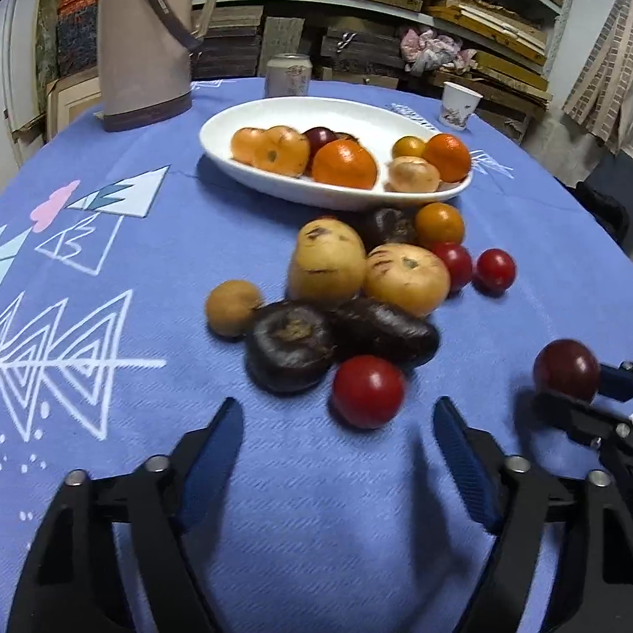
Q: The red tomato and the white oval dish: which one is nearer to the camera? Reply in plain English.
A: The red tomato is nearer the lens.
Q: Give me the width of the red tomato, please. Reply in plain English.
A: It's about 3.0 centimeters across.
